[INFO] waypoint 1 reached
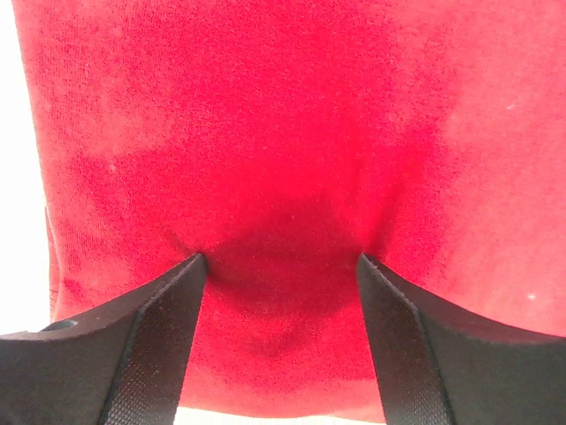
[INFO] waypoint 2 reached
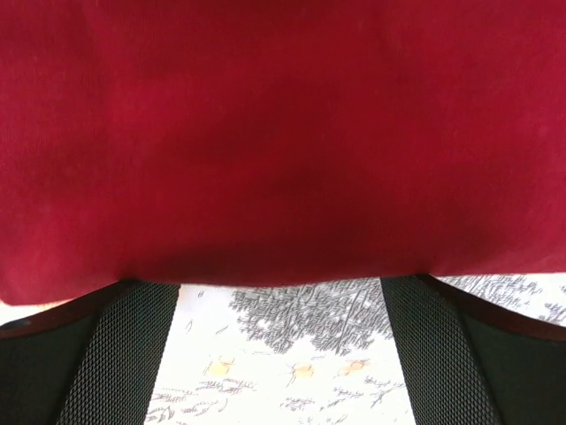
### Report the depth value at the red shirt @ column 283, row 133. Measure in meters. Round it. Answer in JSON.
{"result_m": 0.11}

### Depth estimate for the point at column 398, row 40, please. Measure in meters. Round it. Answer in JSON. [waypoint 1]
{"result_m": 0.12}

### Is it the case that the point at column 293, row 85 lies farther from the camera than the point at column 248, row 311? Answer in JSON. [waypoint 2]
{"result": false}

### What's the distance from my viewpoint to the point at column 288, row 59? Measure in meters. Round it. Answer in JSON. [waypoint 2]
{"result_m": 0.10}

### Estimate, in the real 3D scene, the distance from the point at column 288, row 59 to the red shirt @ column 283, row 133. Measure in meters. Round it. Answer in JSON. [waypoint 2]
{"result_m": 0.02}

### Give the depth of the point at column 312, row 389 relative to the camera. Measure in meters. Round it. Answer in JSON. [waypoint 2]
{"result_m": 0.20}

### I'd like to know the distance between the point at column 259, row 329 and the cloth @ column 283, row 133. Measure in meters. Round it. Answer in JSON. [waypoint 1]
{"result_m": 0.09}

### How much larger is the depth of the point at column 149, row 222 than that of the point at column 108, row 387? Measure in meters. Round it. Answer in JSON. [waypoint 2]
{"result_m": 0.03}

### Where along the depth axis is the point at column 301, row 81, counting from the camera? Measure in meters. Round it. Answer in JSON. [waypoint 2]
{"result_m": 0.10}

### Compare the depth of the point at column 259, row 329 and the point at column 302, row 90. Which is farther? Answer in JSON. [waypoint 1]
{"result": "point at column 259, row 329"}

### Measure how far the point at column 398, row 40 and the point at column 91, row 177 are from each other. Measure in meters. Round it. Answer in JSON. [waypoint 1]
{"result_m": 0.13}

